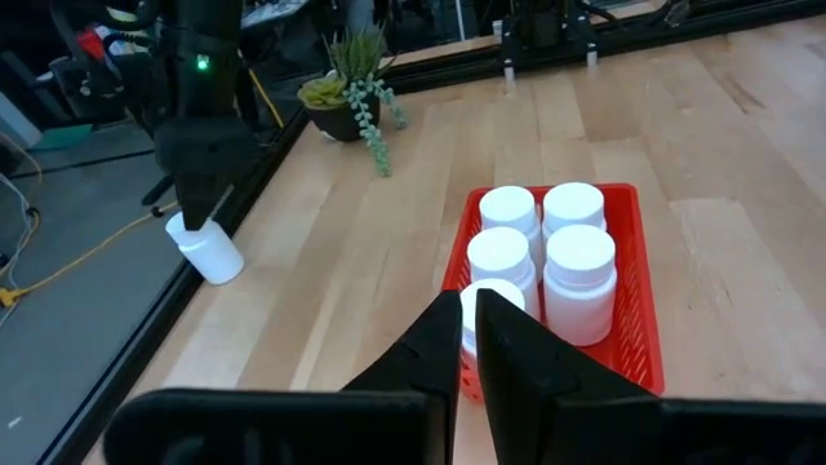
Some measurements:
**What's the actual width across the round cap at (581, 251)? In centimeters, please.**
Approx. 3.4cm

